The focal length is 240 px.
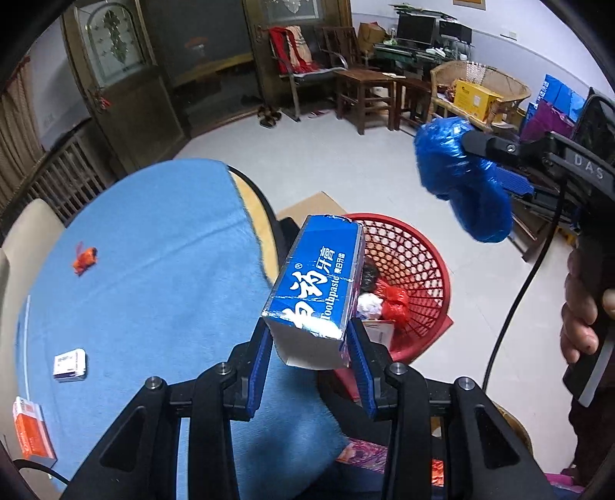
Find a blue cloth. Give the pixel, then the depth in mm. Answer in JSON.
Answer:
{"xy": [154, 269], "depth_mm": 291}

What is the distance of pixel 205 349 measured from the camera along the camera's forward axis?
22.0 cm

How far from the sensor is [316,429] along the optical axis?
17.2 cm

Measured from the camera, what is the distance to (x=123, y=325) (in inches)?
9.59

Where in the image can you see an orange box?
[32,434]

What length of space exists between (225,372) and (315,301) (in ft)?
0.166

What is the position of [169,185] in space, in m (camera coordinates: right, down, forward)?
(-0.291, -0.166, 0.416)

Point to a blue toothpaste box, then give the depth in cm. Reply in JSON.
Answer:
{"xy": [318, 292], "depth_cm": 11.0}

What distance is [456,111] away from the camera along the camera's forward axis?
102.9 centimetres

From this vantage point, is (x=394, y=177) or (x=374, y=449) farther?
(x=394, y=177)

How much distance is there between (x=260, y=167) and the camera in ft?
4.843

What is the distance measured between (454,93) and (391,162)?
28.59 inches

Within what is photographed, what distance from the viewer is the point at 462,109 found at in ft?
3.307

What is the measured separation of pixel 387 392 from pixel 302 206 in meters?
0.524

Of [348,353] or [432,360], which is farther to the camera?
[432,360]

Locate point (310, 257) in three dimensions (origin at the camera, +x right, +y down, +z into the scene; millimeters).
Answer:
(1, -4, 126)

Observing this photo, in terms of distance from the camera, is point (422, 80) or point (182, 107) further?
point (182, 107)

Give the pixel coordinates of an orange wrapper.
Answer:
(84, 259)

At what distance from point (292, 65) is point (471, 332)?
2.382 meters

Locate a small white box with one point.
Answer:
(69,364)

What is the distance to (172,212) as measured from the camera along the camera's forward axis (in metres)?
0.360

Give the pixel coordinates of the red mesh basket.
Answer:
(415, 254)

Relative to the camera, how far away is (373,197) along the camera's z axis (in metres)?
1.181
